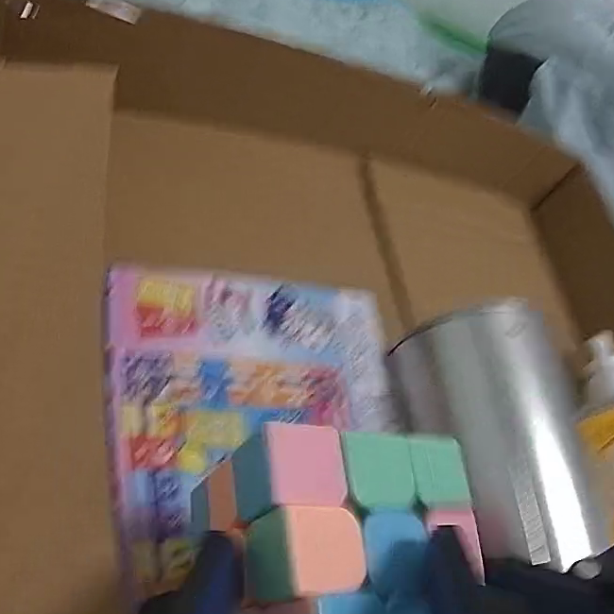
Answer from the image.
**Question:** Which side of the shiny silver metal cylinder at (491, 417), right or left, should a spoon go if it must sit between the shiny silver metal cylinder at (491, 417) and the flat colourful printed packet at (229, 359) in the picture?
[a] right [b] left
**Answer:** [b]

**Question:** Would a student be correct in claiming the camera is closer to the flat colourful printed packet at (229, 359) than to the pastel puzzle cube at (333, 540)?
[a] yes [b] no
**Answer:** [b]

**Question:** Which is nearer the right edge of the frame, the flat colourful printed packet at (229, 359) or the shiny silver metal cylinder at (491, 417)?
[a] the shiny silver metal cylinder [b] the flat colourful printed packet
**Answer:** [a]

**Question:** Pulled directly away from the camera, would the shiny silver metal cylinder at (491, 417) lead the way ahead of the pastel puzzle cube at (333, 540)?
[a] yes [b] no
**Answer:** [a]

